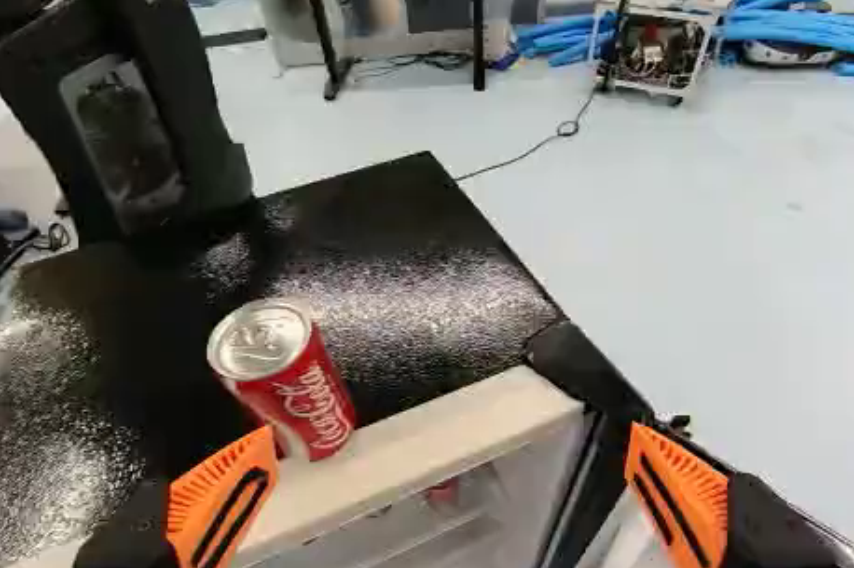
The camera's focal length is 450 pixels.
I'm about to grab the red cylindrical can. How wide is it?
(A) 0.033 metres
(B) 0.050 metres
B
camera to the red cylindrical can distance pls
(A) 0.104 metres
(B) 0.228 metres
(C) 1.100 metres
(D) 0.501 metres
B
